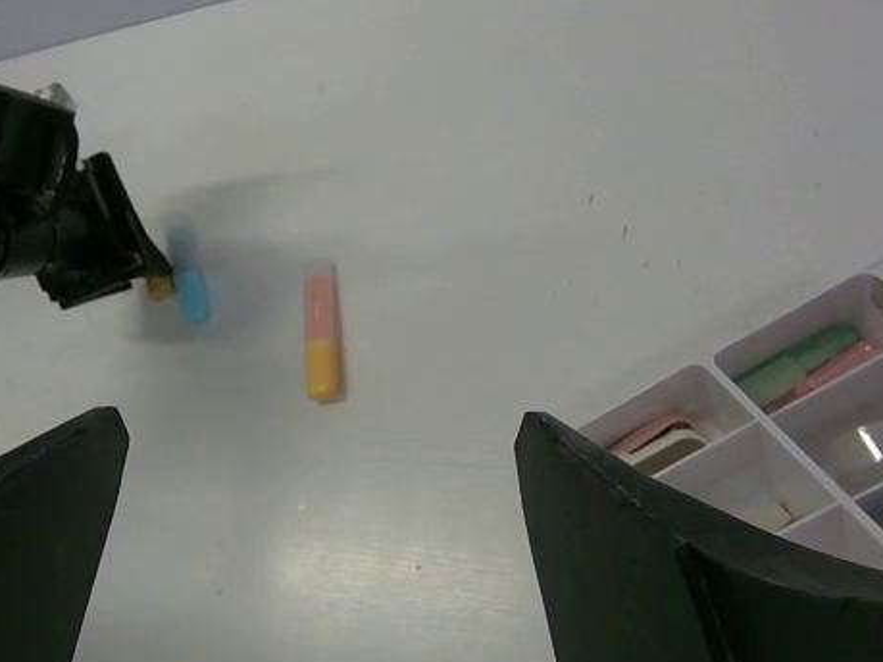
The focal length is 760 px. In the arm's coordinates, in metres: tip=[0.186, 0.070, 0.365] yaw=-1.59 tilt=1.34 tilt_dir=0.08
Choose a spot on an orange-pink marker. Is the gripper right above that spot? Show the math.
Orange-pink marker: at (324, 337)
Going straight down, the gripper lands at: (578, 604)
Offset right in the picture ≈ -0.157 m
Offset up in the picture ≈ 0.191 m
Picture right, in the arm's axes = (cos(yaw), sin(yaw)) = (cos(-1.59), sin(-1.59)) = (-0.019, -1.000)
Picture up, in the arm's axes = (-sin(yaw), cos(yaw)) = (1.000, -0.019)
Move = offset right × picture right + offset up × picture up = -0.157 × (-0.019, -1.000) + 0.191 × (1.000, -0.019) = (0.194, 0.153) m
New position = tip + move = (0.186, 0.070) + (0.194, 0.153) = (0.380, 0.223) m
Length of the move = √(0.194² + 0.153²) = 0.247 m
Lined up (within 0.02 m)? 0.247 ≥ 0.02, so no
